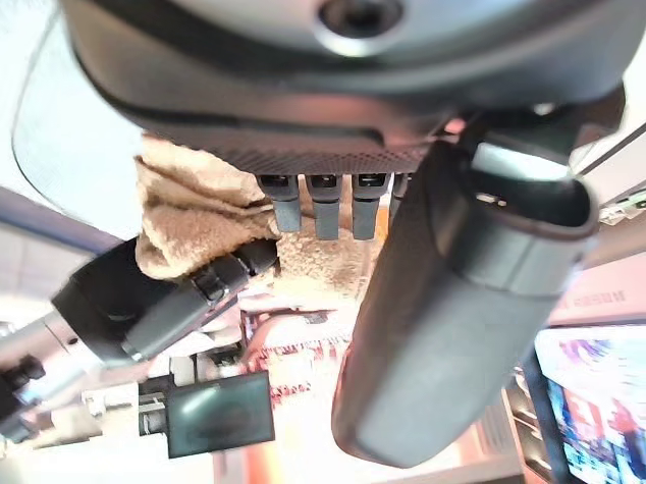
- the spot at column 381, row 310 camera range: 74 millimetres
- the spot at column 337, row 416 → the spot at column 385, row 400 length: 30 millimetres
- distance the spot at column 473, row 381 to the spot at column 381, row 310: 26 millimetres
- direct distance the spot at column 213, row 61–the spot at column 157, row 56: 9 millimetres
- the spot at column 213, row 61 camera range: 53 millimetres
